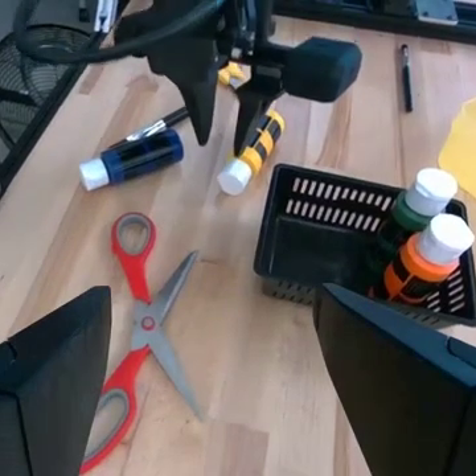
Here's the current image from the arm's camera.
the orange bottle approach depth from fingertips ... 160 millimetres
tool tip to the white cap seen at (444, 239) ... 217 millimetres
the red scissors in-plane end effector correction ... 35 millimetres left, then 117 millimetres down
side shift to align with the orange bottle ... 148 millimetres right
forward reach from the gripper tips to the red scissors ... 199 millimetres
